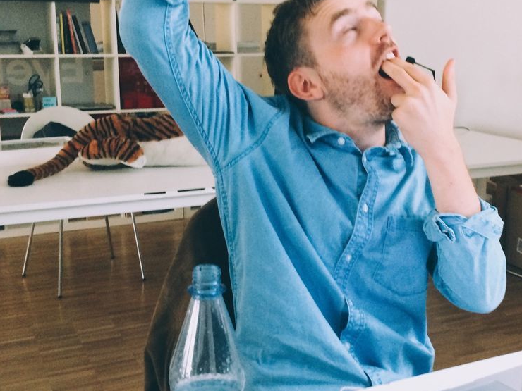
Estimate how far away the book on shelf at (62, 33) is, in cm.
515.6
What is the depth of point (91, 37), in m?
5.262
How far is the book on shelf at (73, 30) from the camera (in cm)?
517.6
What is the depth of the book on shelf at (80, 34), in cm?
520.3
